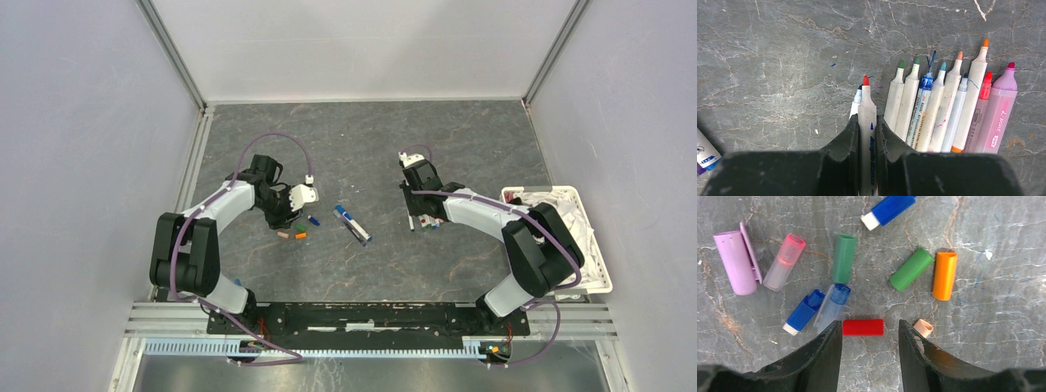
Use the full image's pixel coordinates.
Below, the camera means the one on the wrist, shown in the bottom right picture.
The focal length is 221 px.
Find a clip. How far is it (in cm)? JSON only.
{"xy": [737, 262], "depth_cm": 13.3}
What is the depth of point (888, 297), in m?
0.16
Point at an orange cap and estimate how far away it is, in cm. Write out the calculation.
Location: (944, 275)
Opposite edges: (940, 300), (947, 250)
Span in the image = √((947 - 940)² + (300 - 250)²) = 50 px
Actual span ≈ 3.3 cm
Depth = focal length × actual span / span in the image = 221 × 3.3 / 50 = 14.6 cm
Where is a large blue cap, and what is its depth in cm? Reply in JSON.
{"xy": [894, 203], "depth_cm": 12.2}
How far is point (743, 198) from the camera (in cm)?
13.7
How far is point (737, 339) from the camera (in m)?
0.18
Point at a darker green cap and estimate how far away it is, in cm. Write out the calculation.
Location: (843, 258)
Opposite edges: (839, 283), (847, 235)
Span in the image = √((847 - 839)² + (283 - 235)²) = 49 px
Actual span ≈ 3.1 cm
Depth = focal length × actual span / span in the image = 221 × 3.1 / 49 = 14.0 cm
